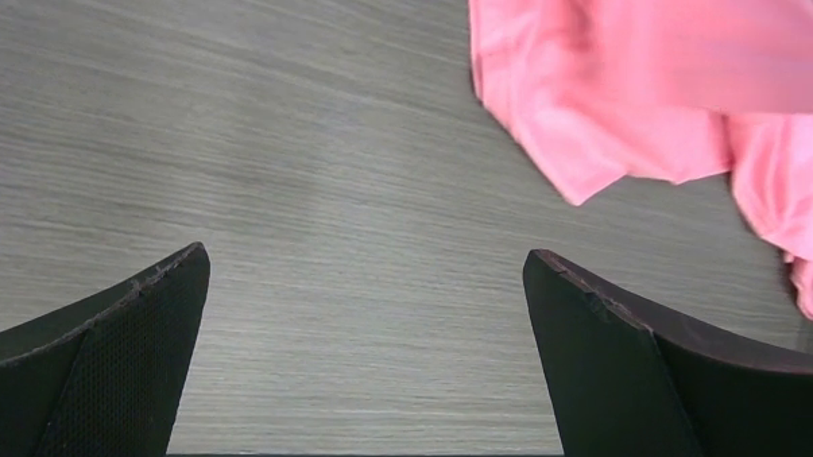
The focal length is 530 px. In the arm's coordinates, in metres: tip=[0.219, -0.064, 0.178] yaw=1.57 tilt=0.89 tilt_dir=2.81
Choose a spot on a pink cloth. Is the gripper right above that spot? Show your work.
Pink cloth: at (643, 23)
Going straight down, the gripper lands at: (266, 212)
Offset right in the image ≈ 0.235 m
Offset up in the image ≈ 0.117 m
Image right, in the arm's axes = (cos(yaw), sin(yaw)) = (cos(1.57), sin(1.57)) = (0.001, 1.000)
Image up, in the arm's axes = (-sin(yaw), cos(yaw)) = (-1.000, 0.001)
Move = offset right × image right + offset up × image up = 0.235 × (0.001, 1.000) + 0.117 × (-1.000, 0.001) = (-0.117, 0.235) m
Target = tip + move = (0.219, -0.064) + (-0.117, 0.235) = (0.102, 0.171) m
Length of the move = √((-0.117)² + 0.235²) = 0.263 m
Lined up (within 0.02 m)? 0.263 ≥ 0.02, so no
